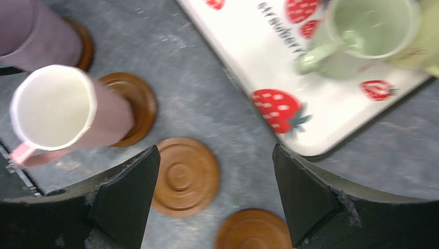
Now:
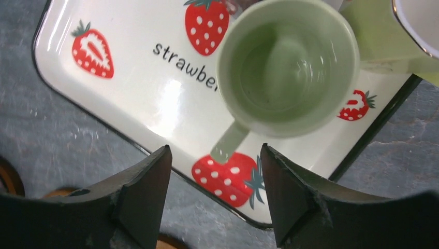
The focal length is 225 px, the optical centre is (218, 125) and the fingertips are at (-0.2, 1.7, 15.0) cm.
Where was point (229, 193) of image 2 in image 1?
[273, 121]
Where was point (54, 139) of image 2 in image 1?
[144, 35]
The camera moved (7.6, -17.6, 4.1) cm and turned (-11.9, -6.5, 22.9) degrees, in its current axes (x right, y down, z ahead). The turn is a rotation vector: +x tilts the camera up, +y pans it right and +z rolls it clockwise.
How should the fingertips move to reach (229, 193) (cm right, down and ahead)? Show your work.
Same point in image 1: (273, 121)
Lens distortion: small
Corrected for the turn = (273, 121) rotated by (11.9, 6.5, -22.9) degrees = (287, 45)
Parallax in y = 45 - 193 = -148 px
Pixels from centre = 45 - 125 = -80 px
Depth = (focal length * move down - pixels from centre * move ahead) / parallax = (225 * (-17.6) - (-80) * 4.1) / (-148) = (-3960 - (-328)) / (-148) = -3632 / (-148) = 24.5 cm
Right of the camera = (x - centre x) * depth / focal length = (229 - 218) * 24.5 / 225 = 1.2 cm
Down from the camera = (y - centre y) * depth / focal length = (193 - 125) * 24.5 / 225 = 7.4 cm
From the fingertips = (right, down, depth) - fingertips = (1.2, 7.4, 24.5) - (-0.2, 1.7, 15.0) = (1.4, 5.7, 9.5) cm
Is that point where the fingertips would close? no
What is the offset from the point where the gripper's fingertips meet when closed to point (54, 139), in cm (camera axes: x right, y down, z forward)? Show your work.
Same point in image 1: (144, 35)
Lens distortion: small
Corrected for the turn = (144, 35) rotated by (11.9, 6.5, -22.9) degrees = (125, 16)
Parallax in y = 16 - 139 = -123 px
Pixels from centre = 16 - 125 = -109 px
Depth = (focal length * move down - pixels from centre * move ahead) / parallax = (225 * (-17.6) - (-109) * 4.1) / (-123) = (-3960 - (-446.9)) / (-123) = -3513.1 / (-123) = 28.6 cm
Right of the camera ≈ -21.2 cm
Down from the camera ≈ 1.8 cm
From the fingertips = (right, down, depth) - fingertips = (-21.2, 1.8, 28.6) - (-0.2, 1.7, 15.0) = (-21.0, 0.1, 13.6) cm
Is that point where the fingertips would close? no
